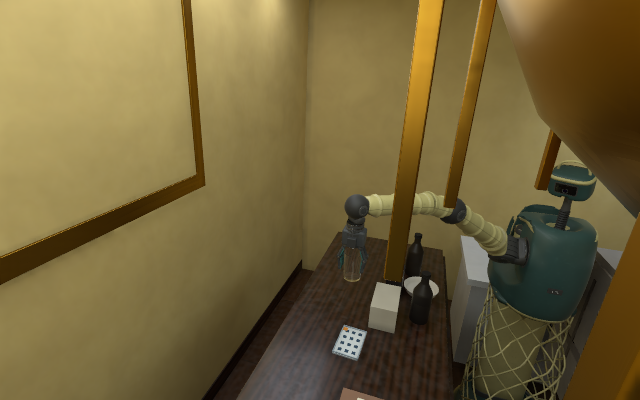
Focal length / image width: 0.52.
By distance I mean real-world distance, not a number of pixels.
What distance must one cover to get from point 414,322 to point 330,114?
2.176 metres

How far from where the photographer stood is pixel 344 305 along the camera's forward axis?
1.713m

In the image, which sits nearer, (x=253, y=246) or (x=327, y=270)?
(x=327, y=270)

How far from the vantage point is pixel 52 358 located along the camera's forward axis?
119.6 cm

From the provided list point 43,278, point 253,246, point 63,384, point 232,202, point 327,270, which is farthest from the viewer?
point 253,246

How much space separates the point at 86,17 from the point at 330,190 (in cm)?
257.9

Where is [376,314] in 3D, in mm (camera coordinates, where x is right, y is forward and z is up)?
(254, 1536, -516)

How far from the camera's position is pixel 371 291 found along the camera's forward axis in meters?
1.832

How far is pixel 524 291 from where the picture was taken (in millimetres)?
1661

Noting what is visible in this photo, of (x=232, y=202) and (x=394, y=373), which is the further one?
(x=232, y=202)

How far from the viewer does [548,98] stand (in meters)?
0.245

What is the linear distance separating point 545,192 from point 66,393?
11.139ft

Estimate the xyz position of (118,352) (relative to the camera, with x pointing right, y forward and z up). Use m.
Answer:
(-0.875, 1.482, -0.663)

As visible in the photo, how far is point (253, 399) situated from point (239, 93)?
1.659 m

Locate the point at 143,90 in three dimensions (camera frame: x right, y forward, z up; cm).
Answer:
(-72.6, 140.4, 45.1)

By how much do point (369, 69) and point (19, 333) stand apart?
2.849 meters

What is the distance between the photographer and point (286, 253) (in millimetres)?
3372

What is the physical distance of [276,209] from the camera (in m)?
2.959

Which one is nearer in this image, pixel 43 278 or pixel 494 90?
pixel 43 278

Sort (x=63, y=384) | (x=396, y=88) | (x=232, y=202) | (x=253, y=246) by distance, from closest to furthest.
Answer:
(x=63, y=384) < (x=232, y=202) < (x=253, y=246) < (x=396, y=88)

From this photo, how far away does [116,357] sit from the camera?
1.475m

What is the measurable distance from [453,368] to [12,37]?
10.276 ft

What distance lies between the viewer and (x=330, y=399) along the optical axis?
4.005 feet
